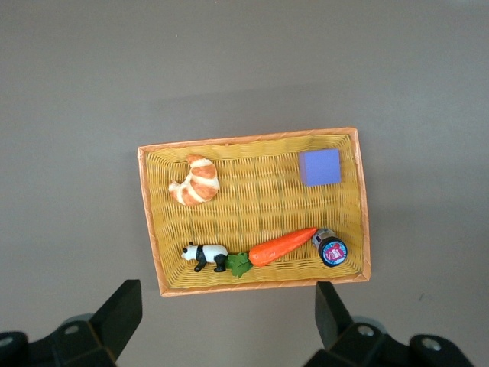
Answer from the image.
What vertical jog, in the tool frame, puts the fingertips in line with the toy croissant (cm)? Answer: Shift 2.7 cm up to line up.
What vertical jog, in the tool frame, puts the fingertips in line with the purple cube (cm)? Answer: Shift 6.9 cm up to line up.
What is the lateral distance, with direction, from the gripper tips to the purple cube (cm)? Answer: About 13.5 cm right.
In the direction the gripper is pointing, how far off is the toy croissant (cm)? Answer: The toy croissant: 38.4 cm.
